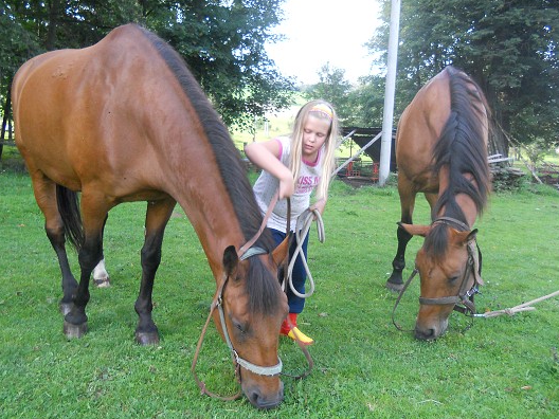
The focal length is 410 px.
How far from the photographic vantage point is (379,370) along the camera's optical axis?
297 centimetres

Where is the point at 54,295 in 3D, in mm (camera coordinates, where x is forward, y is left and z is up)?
(4165, 2286, -877)

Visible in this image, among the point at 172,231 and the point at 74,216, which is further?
the point at 172,231

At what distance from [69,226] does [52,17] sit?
10546 millimetres

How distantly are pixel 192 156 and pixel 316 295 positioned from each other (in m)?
2.57

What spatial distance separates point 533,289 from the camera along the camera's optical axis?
5106mm

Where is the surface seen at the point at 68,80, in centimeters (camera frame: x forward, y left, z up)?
(336, 172, 105)

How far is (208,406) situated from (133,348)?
97cm

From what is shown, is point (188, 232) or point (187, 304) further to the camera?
point (188, 232)

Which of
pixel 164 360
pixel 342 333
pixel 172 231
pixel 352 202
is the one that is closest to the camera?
pixel 164 360

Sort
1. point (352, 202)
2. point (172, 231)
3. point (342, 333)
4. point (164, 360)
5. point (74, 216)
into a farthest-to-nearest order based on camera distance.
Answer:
point (352, 202)
point (172, 231)
point (74, 216)
point (342, 333)
point (164, 360)

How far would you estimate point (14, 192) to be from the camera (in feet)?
31.0

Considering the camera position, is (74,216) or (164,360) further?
(74,216)

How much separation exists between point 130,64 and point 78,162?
2.76ft

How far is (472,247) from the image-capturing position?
10.3 ft

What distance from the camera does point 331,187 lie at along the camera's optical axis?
1344 cm

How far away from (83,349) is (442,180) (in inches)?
128

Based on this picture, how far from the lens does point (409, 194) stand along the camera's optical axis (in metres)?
4.94

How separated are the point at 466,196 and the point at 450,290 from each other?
0.80 m

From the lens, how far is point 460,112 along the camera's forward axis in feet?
12.8

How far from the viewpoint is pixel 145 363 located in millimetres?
2944

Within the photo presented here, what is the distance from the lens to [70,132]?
319 centimetres

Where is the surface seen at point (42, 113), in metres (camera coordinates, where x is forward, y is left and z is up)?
(3.64, 2.10, 0.85)
